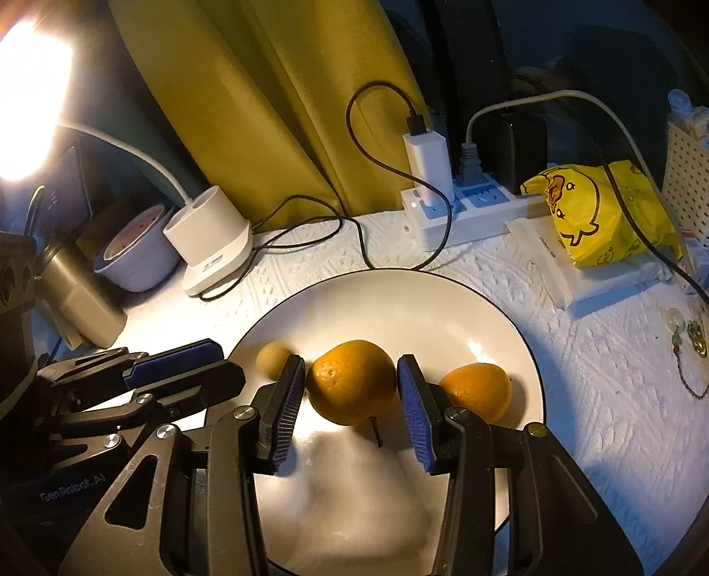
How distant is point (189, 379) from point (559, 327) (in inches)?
8.00

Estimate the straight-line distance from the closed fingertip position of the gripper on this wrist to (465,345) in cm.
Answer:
6.3

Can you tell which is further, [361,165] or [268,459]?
[361,165]

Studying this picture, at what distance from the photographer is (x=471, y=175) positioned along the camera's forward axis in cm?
21.7

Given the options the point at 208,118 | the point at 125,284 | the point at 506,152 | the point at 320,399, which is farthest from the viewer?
the point at 125,284

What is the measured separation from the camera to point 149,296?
0.312 meters

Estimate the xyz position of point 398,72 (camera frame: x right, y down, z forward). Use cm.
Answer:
(3.7, -16.9, 16.1)

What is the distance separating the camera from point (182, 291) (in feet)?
0.955

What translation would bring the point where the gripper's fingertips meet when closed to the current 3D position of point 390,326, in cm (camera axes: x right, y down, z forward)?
(2.3, -1.4, 3.6)

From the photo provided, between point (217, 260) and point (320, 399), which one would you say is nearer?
point (320, 399)

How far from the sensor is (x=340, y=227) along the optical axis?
0.925 ft

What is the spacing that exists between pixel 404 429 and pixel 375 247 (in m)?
0.161

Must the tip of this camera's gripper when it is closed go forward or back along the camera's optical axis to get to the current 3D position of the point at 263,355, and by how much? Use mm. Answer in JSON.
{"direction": "forward", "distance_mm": 27}

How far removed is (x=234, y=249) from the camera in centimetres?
27.7

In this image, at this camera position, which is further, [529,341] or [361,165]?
[361,165]

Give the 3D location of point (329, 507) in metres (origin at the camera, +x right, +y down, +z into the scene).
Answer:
(-0.011, 0.107, 0.104)

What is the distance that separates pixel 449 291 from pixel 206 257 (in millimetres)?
273

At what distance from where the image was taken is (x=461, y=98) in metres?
0.210

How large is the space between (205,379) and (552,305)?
205 millimetres

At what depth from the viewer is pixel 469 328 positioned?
5.49 inches

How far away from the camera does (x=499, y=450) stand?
0.061 m

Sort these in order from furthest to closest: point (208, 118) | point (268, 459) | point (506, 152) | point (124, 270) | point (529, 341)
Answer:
point (124, 270), point (208, 118), point (506, 152), point (529, 341), point (268, 459)

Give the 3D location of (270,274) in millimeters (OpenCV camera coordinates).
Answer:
(-78, -15, 260)

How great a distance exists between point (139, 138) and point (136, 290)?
20.8 cm

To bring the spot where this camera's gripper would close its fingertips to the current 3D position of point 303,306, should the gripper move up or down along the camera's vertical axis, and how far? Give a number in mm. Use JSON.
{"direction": "up", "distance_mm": 26}

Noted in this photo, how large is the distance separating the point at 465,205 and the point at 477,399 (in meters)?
0.161

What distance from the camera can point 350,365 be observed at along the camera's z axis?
0.113 metres
